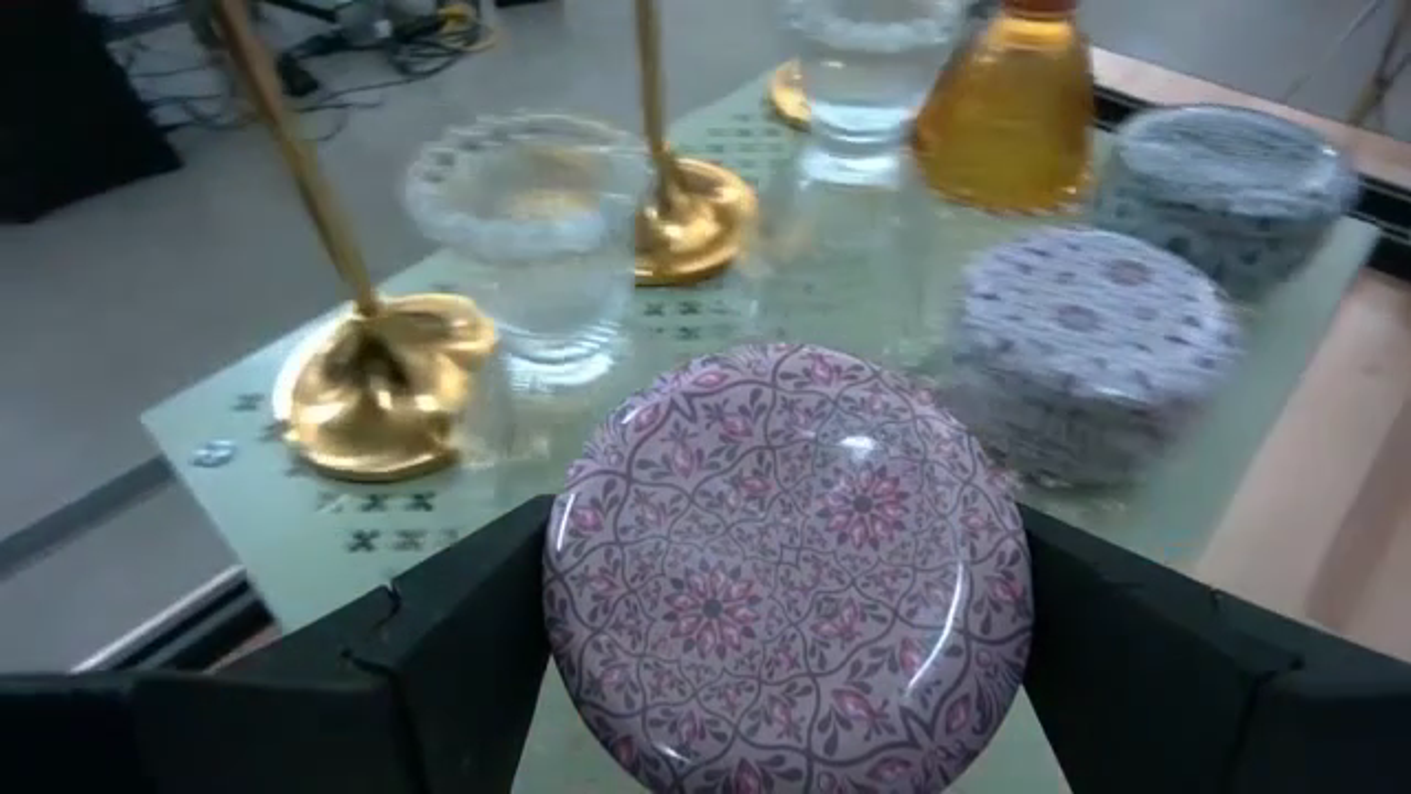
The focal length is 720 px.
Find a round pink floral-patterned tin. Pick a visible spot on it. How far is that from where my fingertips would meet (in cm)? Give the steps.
Where the fingertips would meet: at (777, 530), depth ≈ 11.0 cm
Round pink floral-patterned tin: at (788, 563), depth ≈ 8.5 cm
Ahead = object depth - fingertip depth = 8.5 - 11.0 = -2.5 cm
Right of the fingertips ≈ -0.1 cm
Down from the fingertips ≈ 0.0 cm
Straight-line distance = sqrt(ahead^2 + right^2 + down^2) = sqrt((-2.5)^2 + (-0.1)^2 + 0.0^2) = 2.5 cm
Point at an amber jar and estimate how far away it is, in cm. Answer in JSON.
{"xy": [1008, 100], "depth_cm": 24.4}
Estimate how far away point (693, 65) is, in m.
2.524
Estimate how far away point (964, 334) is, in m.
0.167
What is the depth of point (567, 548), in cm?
8.8
